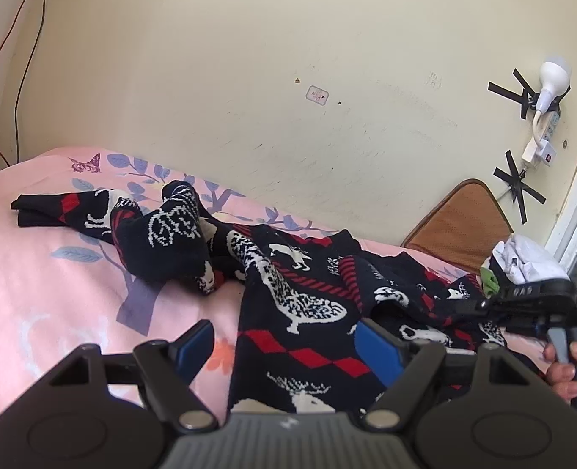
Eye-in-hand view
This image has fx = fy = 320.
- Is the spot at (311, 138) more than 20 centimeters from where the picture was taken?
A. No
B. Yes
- B
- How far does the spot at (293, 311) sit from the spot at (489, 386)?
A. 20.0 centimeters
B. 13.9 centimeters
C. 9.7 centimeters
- A
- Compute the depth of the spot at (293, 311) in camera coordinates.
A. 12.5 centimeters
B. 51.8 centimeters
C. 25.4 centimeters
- C
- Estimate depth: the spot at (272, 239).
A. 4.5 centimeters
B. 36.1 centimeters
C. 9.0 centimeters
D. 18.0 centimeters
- B
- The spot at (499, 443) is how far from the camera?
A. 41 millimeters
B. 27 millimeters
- A
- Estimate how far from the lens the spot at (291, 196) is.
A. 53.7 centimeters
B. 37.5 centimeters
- A
